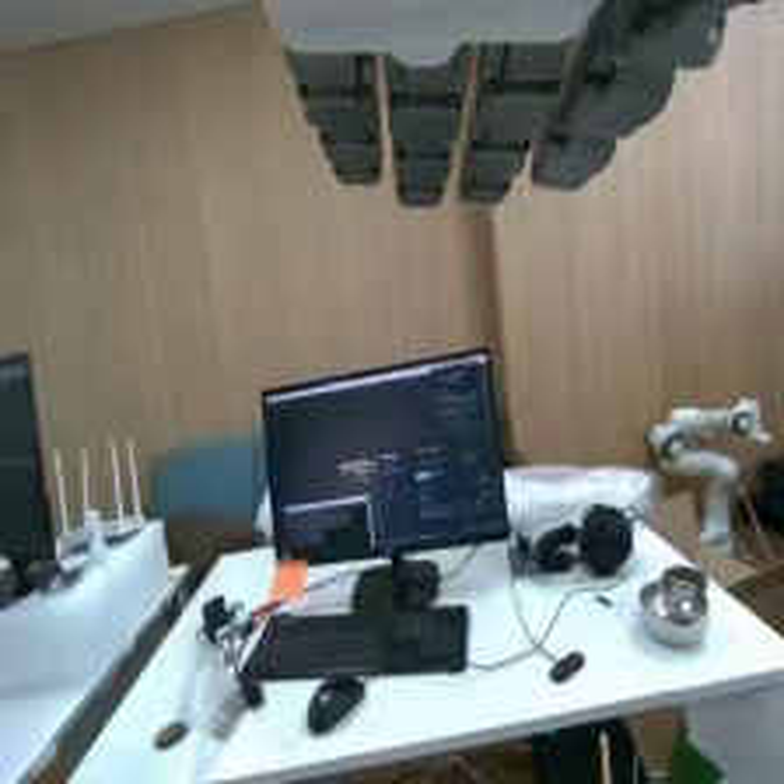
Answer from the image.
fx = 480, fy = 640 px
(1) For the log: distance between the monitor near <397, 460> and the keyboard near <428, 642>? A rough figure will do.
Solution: Taking depth into account, the monitor near <397, 460> and the keyboard near <428, 642> are 31 centimetres apart.
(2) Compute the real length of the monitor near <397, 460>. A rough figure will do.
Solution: The longest measurement of the monitor near <397, 460> is around 53 centimetres.
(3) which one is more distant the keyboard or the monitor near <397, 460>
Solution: Of the pair the keyboard and the monitor near <397, 460>, the one farther out is the monitor.
